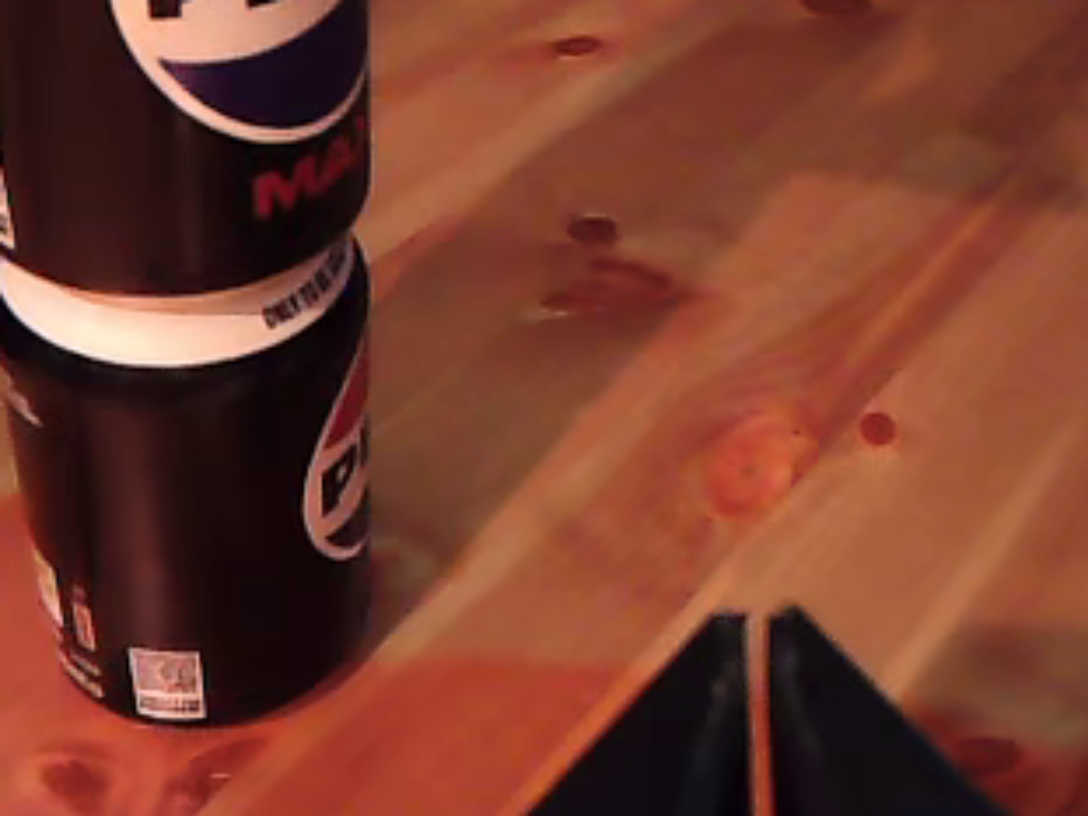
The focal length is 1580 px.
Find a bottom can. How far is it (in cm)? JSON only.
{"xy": [183, 436], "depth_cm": 26.8}
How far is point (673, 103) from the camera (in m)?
0.534
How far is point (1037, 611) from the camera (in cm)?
38.2
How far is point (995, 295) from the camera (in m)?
0.476
